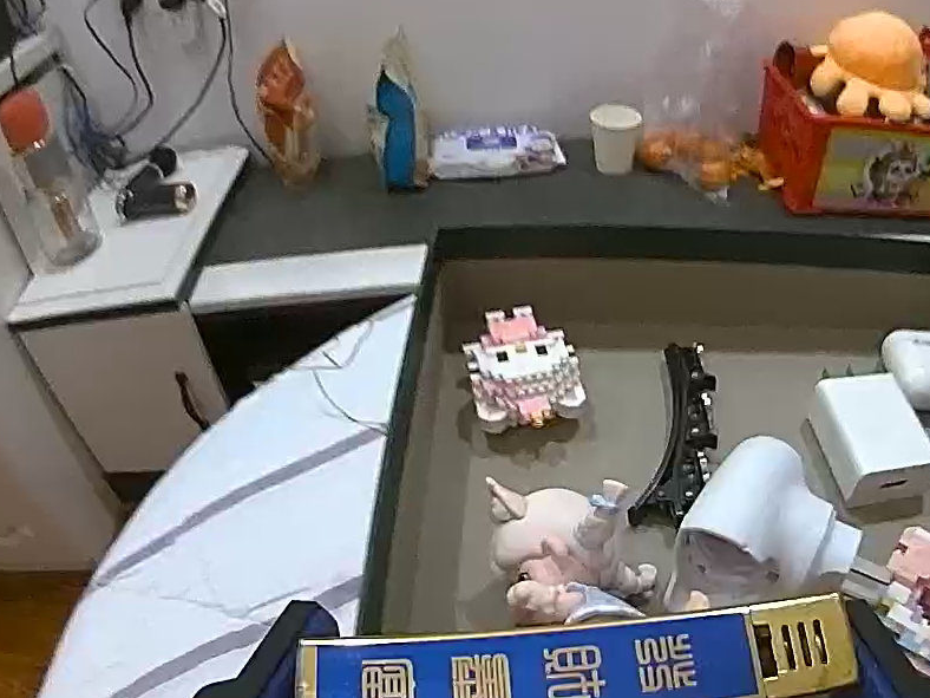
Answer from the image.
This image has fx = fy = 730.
<question>Please check if the pink block model at column 526, row 376's width goes beyond 7 cm. Yes or no?</question>
<answer>No.</answer>
<question>Which of the pink block model at column 526, row 376 and the white cup is at the greater distance from the camera? Tell me briefly.</question>
<answer>the white cup</answer>
<question>How far is the pink block model at column 526, row 376 away from the white cup at column 619, row 125 (centimeters)? Answer in a sentence.</question>
<answer>I get 82.3 cm.</answer>
